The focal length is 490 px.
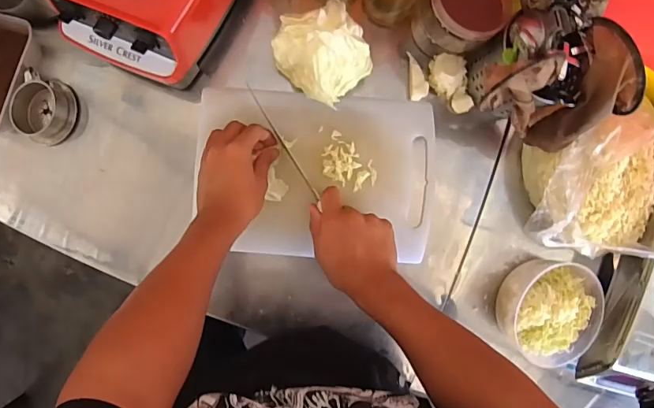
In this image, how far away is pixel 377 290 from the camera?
0.514 m

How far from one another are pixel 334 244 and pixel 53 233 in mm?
410

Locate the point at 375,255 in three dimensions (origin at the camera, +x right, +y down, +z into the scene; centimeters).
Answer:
(5.4, 5.7, 53.4)

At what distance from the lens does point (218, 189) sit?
510 millimetres

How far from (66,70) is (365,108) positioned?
17.60 inches

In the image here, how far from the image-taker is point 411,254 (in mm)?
622

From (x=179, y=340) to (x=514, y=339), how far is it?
0.407 m

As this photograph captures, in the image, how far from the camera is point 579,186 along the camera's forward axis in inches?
19.30

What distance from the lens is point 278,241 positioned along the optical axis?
1.984ft

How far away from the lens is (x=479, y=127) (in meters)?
0.734

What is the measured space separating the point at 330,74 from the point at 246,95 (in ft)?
0.408

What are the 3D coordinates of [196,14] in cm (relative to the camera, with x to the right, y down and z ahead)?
(-14.4, -21.2, 49.8)

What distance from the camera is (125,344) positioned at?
13.54 inches

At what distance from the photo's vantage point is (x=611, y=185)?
543mm

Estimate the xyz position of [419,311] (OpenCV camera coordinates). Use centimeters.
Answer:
(9.8, 11.3, 49.5)

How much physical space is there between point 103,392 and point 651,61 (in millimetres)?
696

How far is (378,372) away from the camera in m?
0.585

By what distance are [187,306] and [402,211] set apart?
12.31 inches
